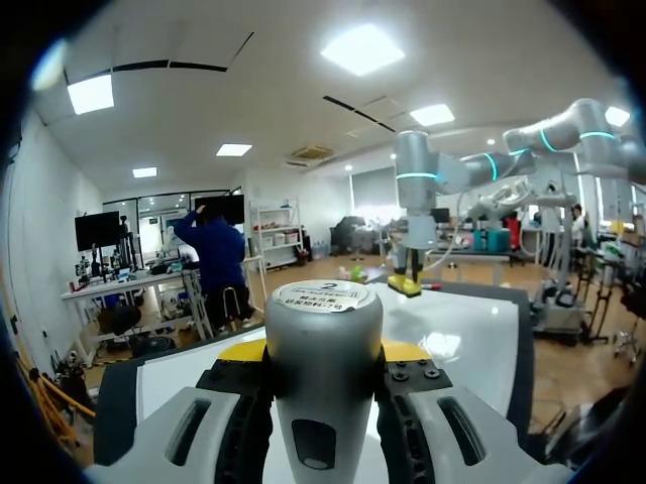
From the camera, how far is pixel x=324, y=260?
Approximately 554 cm

From the camera, how far is pixel x=467, y=133?
Approximately 286 cm

From the camera, how far is pixel x=319, y=210?
Approximately 589 cm

From the camera, how far is pixel x=407, y=311?
Approximately 58 cm

From the camera, how far is pixel x=272, y=153?
Approximately 410 cm

From the camera, how far is pixel x=226, y=318?
Approximately 162 cm

